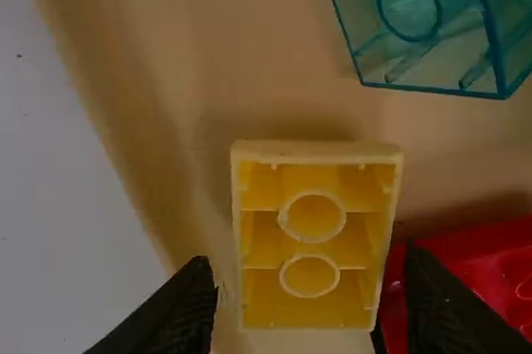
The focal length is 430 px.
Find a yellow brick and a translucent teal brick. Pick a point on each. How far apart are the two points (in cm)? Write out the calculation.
Yellow brick: at (314, 290), depth ≈ 9.2 cm
Translucent teal brick: at (417, 8), depth ≈ 7.4 cm
Gap in the image plane ≈ 5.9 cm
Depth gap = 9.2 − 7.4 = 1.8 cm
Total distance = √(gap in the image plane² + depth gap²) = √(5.9² + 1.8²) = 6.2 cm
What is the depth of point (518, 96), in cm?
10.3
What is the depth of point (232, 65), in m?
0.097
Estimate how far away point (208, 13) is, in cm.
9.2
